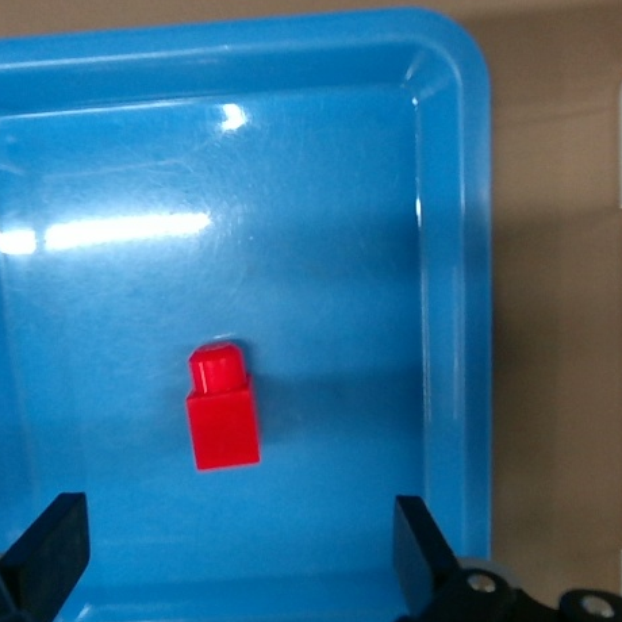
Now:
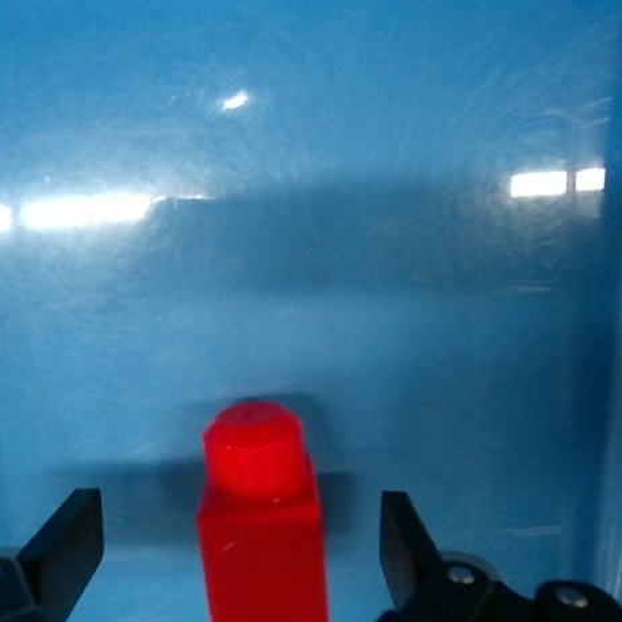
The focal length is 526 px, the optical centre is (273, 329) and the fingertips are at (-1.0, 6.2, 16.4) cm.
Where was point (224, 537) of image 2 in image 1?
[200, 409]
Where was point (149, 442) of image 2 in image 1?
[159, 370]
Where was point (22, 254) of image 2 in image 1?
[86, 266]
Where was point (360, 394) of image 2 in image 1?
[278, 338]
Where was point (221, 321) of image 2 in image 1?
[197, 298]
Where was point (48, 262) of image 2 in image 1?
[99, 269]
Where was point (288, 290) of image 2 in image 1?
[233, 279]
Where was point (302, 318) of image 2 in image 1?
[242, 295]
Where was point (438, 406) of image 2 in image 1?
[325, 345]
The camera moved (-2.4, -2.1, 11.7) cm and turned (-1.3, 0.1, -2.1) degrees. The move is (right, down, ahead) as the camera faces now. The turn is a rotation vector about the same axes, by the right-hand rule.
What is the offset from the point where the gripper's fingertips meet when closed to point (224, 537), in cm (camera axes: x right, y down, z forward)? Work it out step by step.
Same point in image 1: (200, 409)
Lens distortion: small
Without the rotation = (200, 409) rotated by (1.3, -0.1, 2.1) degrees = (197, 394)
Disparity in y = 394 - 537 = -143 px
Pixels from centre = 394 - 329 = 65 px
Depth = (focal length × move down - pixels from centre × move ahead) / disparity = (526 × (-2.1) - 65 × 11.7) / (-143) = (-1104.6 - 760.5) / (-143) = -1865.1 / (-143) = 13.0 cm
Right of the camera = (x - centre x) × depth / focal length = (224 - 273) × 13.0 / 526 = -1.2 cm
Down from the camera = (y - centre y) × depth / focal length = (537 - 329) × 13.0 / 526 = 5.1 cm
From the fingertips = (right, down, depth) - fingertips = (-1.2, 5.1, 13.0) - (-1.0, 6.2, 16.4) = (-0.2, -1.1, -3.4) cm
If I closed now, would that point be between the fingertips? maybe
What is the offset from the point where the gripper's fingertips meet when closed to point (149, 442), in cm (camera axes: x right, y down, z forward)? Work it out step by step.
Same point in image 1: (159, 370)
Lens distortion: small
Without the rotation = (159, 370) rotated by (1.3, -0.1, 2.1) degrees = (157, 354)
Disparity in y = 354 - 442 = -88 px
Pixels from centre = 354 - 329 = 25 px
Depth = (focal length × move down - pixels from centre × move ahead) / disparity = (526 × (-2.1) - 25 × 11.7) / (-88) = (-1104.6 - 292.5) / (-88) = -1397.1 / (-88) = 15.9 cm
Right of the camera = (x - centre x) × depth / focal length = (149 - 273) × 15.9 / 526 = -3.7 cm
Down from the camera = (y - centre y) × depth / focal length = (442 - 329) × 15.9 / 526 = 3.4 cm
From the fingertips = (right, down, depth) - fingertips = (-3.7, 3.4, 15.9) - (-1.0, 6.2, 16.4) = (-2.7, -2.8, -0.5) cm
If I closed now, would that point be between the fingertips? no
